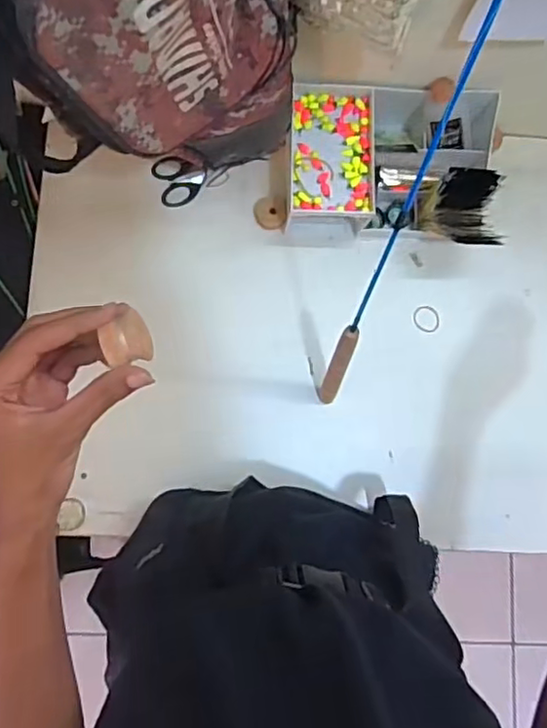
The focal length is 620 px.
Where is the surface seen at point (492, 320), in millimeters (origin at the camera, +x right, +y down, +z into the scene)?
(260, -53, 742)

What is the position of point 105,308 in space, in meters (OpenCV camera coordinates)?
(-0.096, -0.032, 0.353)

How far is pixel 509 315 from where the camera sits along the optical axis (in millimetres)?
746

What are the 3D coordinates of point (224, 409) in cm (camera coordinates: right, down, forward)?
(-5.7, 5.2, 73.4)

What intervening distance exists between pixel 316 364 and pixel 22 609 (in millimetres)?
424

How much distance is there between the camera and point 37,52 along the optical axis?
0.962 feet

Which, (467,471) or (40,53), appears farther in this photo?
(467,471)

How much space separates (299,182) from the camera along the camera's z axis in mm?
652

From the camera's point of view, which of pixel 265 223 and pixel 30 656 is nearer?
pixel 30 656

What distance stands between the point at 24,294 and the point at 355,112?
42.6 centimetres

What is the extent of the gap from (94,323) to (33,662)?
0.203 m

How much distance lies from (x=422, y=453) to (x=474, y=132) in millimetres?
371

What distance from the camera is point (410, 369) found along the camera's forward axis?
2.405 ft

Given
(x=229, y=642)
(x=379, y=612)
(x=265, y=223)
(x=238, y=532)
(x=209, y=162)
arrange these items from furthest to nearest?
(x=265, y=223) > (x=209, y=162) > (x=238, y=532) > (x=379, y=612) > (x=229, y=642)

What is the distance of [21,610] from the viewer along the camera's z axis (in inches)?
14.58

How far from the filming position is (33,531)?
1.182ft

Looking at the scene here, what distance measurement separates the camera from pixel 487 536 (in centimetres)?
73.3

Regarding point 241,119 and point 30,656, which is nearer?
point 30,656

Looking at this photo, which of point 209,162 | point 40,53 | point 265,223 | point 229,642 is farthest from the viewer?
point 265,223

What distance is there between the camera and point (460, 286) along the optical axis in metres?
0.731

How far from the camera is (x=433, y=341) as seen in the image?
0.734 meters

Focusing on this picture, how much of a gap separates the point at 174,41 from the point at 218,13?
0.031 m

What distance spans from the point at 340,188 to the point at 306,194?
0.123 ft
